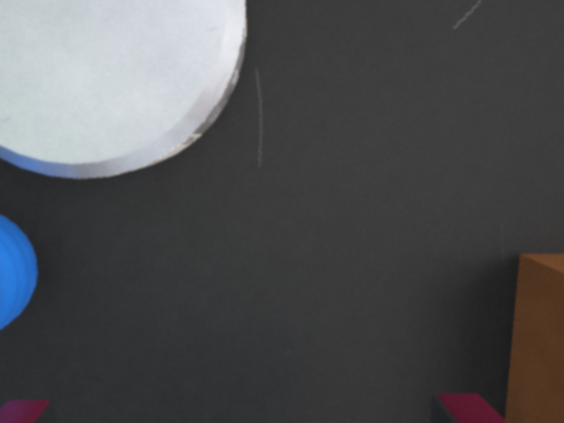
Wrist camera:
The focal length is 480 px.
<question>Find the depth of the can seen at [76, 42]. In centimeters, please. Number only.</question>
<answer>11.2</answer>
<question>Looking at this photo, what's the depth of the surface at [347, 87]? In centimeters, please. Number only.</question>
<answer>15.2</answer>
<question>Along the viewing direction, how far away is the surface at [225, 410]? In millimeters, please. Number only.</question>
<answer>167</answer>
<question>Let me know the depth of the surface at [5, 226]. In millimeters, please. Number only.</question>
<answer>132</answer>
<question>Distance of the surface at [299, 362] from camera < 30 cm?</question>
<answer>yes</answer>
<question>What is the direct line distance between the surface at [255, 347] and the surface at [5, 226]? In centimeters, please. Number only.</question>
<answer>8.8</answer>
